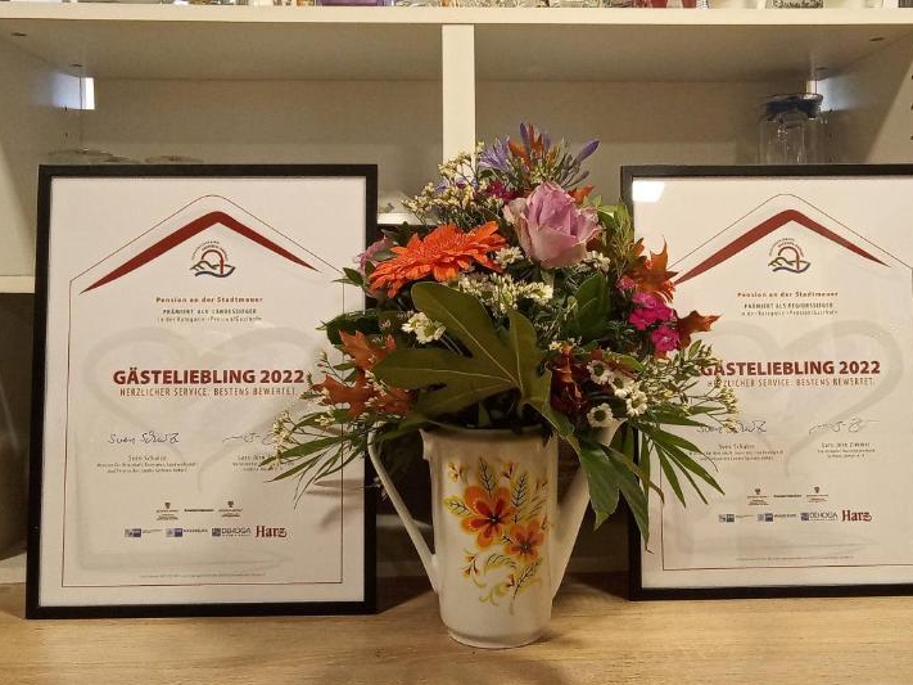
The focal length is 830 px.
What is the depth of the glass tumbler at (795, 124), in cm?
116.1
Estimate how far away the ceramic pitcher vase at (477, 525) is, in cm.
81.8
